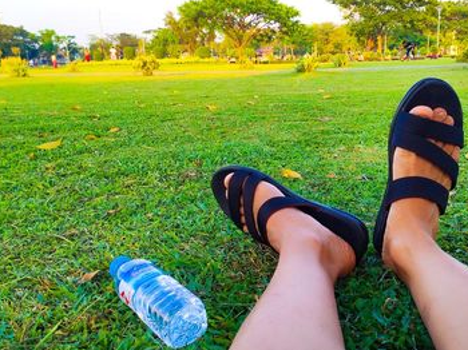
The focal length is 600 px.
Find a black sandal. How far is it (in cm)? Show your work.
Location: (421, 147)
Edge pixels: (380, 254), (441, 80)
Size in pixels = √((441 − 380)² + (254 − 80)²) = 184 px
True size ≈ 28.3 cm
Distance from the camera = focal length × true size / size in pixels = 600 × 28.3 / 184 = 92.3 cm
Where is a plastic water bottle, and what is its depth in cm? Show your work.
Location: (159, 301)
Edge pixels: (112, 261), (201, 335)
Size in pixels = √((201 − 112)² + (335 − 261)²) = 116 px
True size ≈ 13.6 cm
Distance from the camera = focal length × true size / size in pixels = 600 × 13.6 / 116 = 70.3 cm
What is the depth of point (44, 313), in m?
0.704
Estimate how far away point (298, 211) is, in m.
0.820
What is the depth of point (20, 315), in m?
0.699
